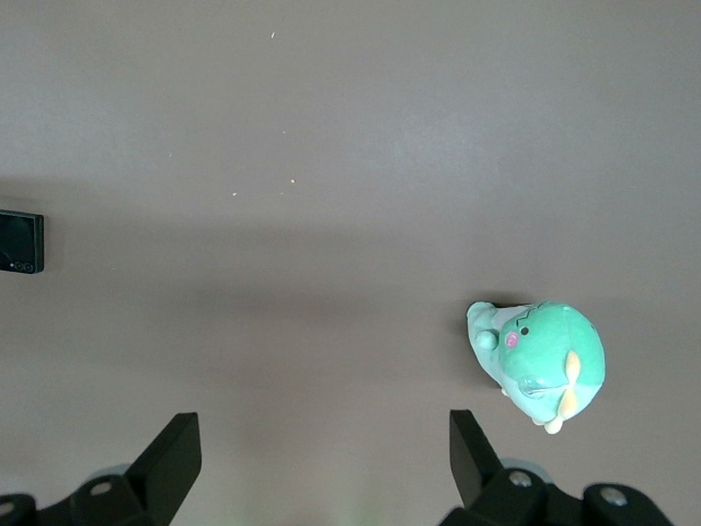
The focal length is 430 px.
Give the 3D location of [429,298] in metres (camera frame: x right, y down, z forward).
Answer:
(0.104, 0.046, 0.576)

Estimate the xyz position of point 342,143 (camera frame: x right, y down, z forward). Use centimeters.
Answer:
(-1.4, -15.6, 54.4)

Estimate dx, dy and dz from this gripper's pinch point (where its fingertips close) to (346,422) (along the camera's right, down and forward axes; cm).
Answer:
(0.1, 17.0, 45.4)

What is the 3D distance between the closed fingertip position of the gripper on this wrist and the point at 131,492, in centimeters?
7.4

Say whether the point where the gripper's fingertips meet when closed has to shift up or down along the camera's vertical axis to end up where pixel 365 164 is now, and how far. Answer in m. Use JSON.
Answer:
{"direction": "up", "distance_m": 0.189}

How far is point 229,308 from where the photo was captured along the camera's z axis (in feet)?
1.950

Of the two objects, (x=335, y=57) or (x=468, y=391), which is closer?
(x=335, y=57)

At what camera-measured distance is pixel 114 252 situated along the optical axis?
1.929 feet

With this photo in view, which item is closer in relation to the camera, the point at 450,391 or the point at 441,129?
the point at 441,129

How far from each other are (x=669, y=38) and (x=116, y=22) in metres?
0.678

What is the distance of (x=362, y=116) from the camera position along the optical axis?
0.537 meters

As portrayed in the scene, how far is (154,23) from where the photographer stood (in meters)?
0.529

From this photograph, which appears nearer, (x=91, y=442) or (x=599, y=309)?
(x=599, y=309)

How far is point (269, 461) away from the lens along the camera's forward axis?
2.088 ft

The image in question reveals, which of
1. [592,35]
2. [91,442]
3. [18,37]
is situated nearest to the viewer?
[592,35]

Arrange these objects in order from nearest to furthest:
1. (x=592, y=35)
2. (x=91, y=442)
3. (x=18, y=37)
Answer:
(x=592, y=35)
(x=18, y=37)
(x=91, y=442)

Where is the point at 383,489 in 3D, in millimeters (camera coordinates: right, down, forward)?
(46, 338, 635)

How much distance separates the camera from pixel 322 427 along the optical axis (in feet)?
2.038

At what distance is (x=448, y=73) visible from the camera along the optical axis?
0.522 m

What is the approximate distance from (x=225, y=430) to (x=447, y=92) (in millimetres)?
565

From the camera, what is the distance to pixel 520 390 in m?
0.424

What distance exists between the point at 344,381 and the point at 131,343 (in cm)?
31.4

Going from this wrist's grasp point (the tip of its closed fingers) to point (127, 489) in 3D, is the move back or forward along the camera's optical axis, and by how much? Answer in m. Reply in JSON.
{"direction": "back", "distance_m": 0.060}

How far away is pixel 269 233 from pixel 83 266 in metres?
0.273

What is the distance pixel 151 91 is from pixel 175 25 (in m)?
0.087

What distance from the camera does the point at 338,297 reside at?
0.583m

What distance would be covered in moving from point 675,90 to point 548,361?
15.04 inches
